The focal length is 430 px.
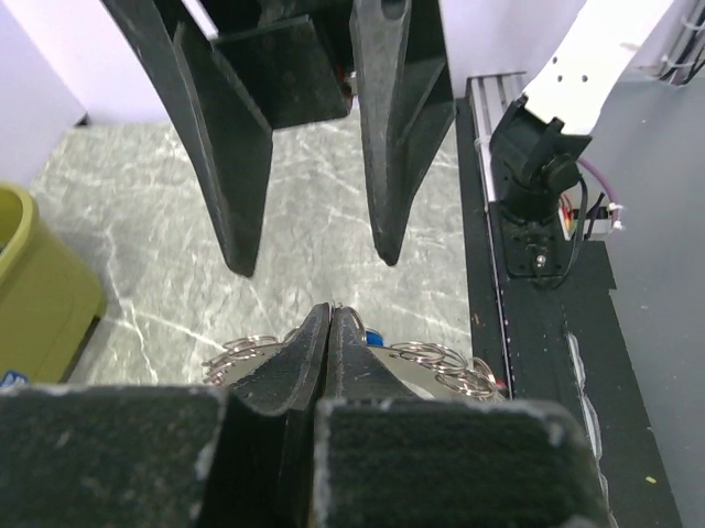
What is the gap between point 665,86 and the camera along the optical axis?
0.635 metres

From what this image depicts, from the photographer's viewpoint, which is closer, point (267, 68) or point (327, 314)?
point (327, 314)

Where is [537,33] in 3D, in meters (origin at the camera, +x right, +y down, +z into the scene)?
(0.280, -0.352, 0.643)

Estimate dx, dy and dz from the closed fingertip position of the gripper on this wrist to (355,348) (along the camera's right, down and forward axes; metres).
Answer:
(0.007, 0.002, -0.045)

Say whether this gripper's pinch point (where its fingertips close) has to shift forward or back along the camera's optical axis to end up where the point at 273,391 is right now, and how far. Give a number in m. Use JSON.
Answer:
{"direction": "back", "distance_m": 0.071}

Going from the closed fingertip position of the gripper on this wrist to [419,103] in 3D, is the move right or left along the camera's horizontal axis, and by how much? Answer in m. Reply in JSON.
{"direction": "right", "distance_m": 0.030}

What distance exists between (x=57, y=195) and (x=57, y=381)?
1.181 ft

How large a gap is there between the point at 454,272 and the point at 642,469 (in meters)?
0.257

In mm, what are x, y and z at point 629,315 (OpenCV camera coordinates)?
(292, 51, 449)

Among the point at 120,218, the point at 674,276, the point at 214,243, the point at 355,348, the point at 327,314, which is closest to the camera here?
the point at 355,348

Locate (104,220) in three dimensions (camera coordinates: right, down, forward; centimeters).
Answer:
(-37.2, -7.0, 64.5)

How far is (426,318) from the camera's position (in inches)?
19.02

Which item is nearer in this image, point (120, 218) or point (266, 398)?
point (266, 398)

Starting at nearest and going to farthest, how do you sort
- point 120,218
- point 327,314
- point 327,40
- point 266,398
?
1. point 266,398
2. point 327,314
3. point 327,40
4. point 120,218

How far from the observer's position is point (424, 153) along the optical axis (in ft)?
0.543

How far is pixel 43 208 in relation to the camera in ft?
2.230

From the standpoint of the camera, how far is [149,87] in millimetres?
768

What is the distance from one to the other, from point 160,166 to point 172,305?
0.276 meters

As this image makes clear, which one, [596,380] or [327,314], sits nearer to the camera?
[327,314]

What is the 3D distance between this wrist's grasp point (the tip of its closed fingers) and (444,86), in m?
0.099

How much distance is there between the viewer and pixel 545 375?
0.428 m

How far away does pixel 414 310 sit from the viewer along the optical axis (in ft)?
1.610

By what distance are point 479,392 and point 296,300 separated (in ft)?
0.756

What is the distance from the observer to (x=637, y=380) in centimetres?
41.2

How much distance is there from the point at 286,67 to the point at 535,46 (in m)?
0.633

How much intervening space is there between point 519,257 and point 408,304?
0.140 meters

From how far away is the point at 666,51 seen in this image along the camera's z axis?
2.077 ft
